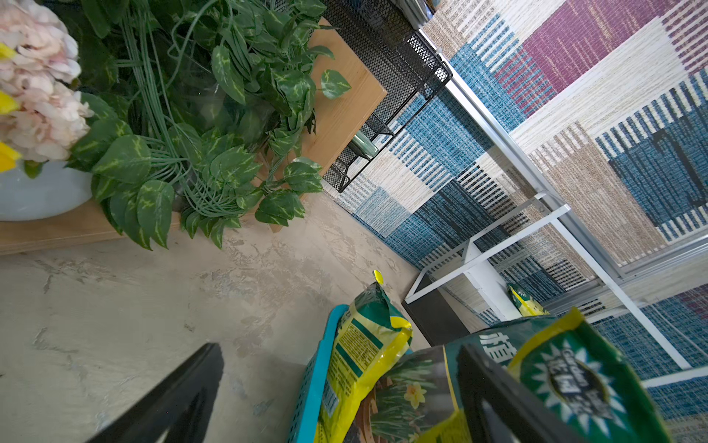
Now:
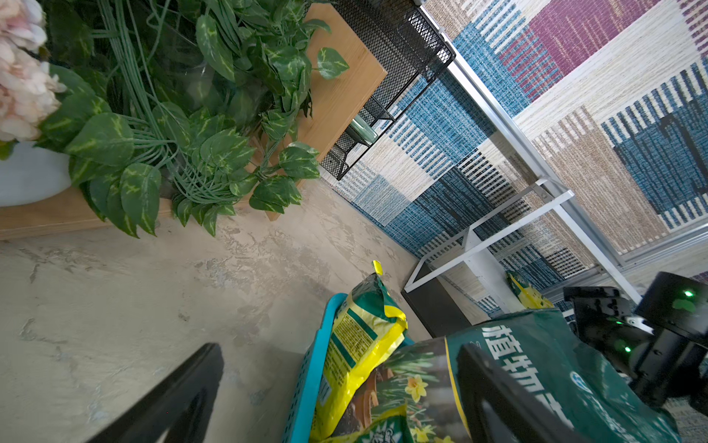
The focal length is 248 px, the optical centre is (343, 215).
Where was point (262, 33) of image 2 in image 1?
[271, 59]
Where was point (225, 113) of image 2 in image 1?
[235, 132]
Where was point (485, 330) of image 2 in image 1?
[482, 338]
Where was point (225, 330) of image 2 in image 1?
[229, 340]
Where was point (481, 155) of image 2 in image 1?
[480, 168]
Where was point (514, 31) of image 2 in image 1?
[509, 51]
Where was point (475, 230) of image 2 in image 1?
[475, 242]
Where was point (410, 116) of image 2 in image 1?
[409, 131]
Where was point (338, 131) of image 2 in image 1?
[341, 146]
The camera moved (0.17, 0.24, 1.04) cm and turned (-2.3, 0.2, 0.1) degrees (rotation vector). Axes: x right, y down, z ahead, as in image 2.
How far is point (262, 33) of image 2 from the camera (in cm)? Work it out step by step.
Same point in image 1: (271, 59)
Lens distortion: small, but non-square pixels can throw off triangulation
Depth ≈ 21.2 cm
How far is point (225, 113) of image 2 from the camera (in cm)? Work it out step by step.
Same point in image 1: (235, 132)
Lens distortion: small
Without the rotation = (235, 132) rotated by (2.3, -0.2, -0.1) degrees = (232, 121)
Parallax in y = 121 − 113 = 8 px, too small to triangulate
Depth ≈ 22.4 cm
